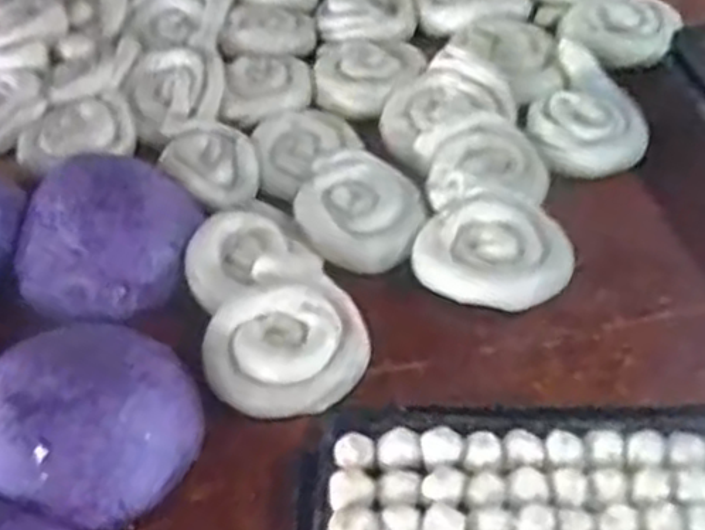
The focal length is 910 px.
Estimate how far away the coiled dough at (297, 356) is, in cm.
69.1
